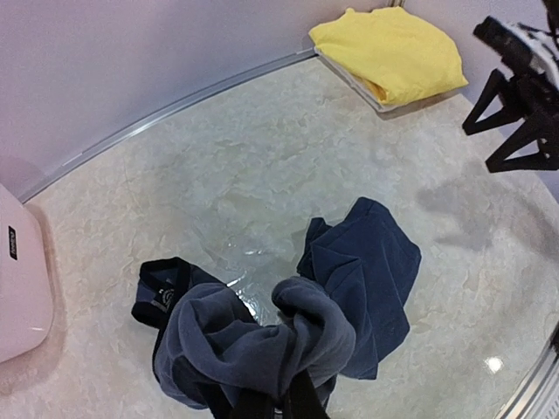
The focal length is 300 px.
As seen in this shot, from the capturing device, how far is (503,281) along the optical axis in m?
0.364

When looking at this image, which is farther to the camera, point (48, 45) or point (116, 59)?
point (116, 59)

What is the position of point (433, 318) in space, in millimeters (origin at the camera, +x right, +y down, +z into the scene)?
(211, 153, 344)

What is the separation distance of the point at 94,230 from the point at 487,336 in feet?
1.969

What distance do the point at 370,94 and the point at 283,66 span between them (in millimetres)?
184

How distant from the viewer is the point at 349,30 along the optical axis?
52.2cm

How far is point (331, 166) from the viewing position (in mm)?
445

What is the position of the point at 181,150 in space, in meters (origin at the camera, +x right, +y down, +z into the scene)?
(-0.153, -0.087, 0.452)

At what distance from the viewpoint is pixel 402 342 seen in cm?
31.2

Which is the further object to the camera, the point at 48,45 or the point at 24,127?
the point at 24,127

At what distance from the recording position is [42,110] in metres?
0.348

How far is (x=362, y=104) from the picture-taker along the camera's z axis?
1.673ft

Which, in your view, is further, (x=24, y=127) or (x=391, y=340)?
(x=24, y=127)

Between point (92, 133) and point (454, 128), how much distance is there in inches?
26.61

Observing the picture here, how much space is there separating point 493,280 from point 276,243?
0.340 meters

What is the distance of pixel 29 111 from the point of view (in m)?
0.331

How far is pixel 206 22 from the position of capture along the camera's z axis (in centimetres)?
41.5

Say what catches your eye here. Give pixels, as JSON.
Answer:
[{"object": "cloth", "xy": [262, 336]}]
